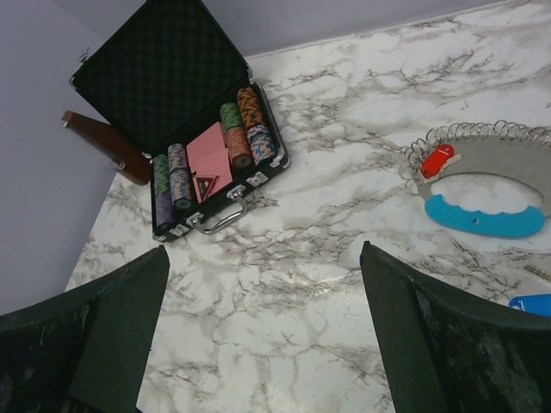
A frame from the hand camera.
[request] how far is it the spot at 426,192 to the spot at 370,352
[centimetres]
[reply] roughly 20.5 centimetres
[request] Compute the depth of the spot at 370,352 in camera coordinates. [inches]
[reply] roughly 15.3 inches
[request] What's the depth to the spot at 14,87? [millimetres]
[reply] roughly 719 millimetres
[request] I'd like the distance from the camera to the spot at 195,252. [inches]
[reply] roughly 24.0 inches
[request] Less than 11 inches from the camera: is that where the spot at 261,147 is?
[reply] no
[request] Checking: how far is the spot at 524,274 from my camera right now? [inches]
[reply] roughly 13.3 inches
